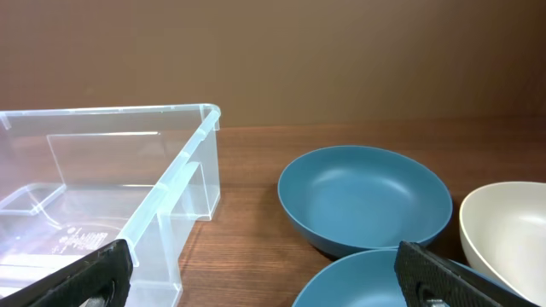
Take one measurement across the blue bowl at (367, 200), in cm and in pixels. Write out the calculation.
Physical size ≈ 19.3 cm
Edges: (285, 209), (444, 185)
Size in the image = √((444 - 285)² + (209 - 185)²) = 161 px
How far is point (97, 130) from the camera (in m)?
0.405
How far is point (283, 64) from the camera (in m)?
0.559
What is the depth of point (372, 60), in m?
0.546
